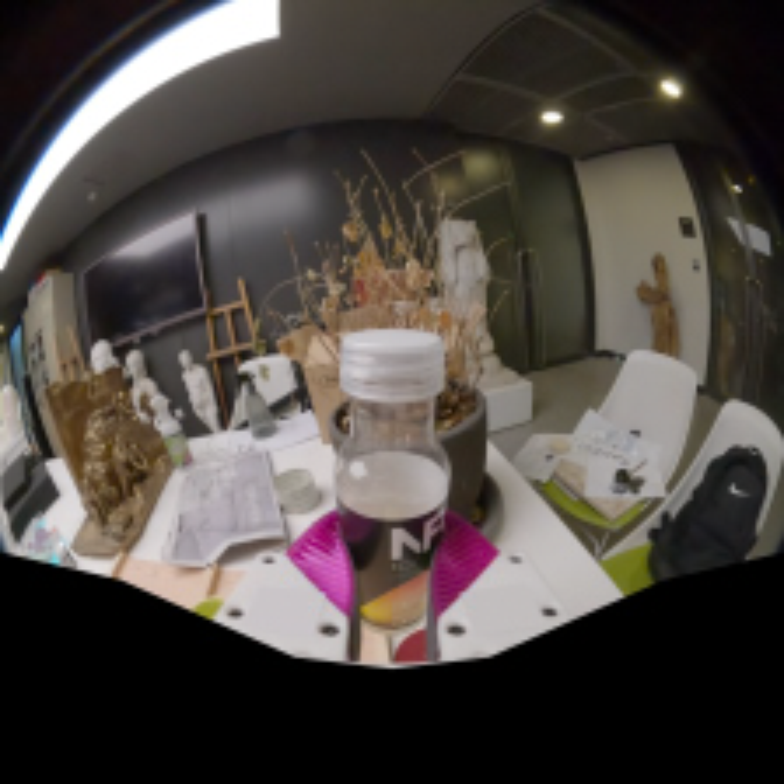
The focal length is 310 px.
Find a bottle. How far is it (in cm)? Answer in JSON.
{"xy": [393, 470], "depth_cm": 10.4}
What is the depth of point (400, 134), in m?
1.99
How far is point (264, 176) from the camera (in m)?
1.86
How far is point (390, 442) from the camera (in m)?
0.10
